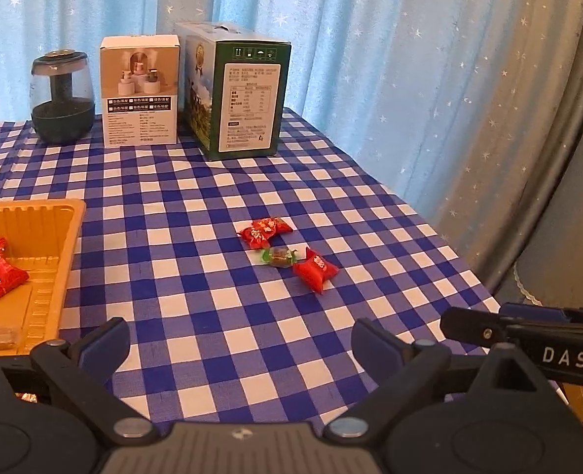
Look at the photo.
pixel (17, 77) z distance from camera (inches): 27
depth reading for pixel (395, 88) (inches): 36
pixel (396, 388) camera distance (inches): 3
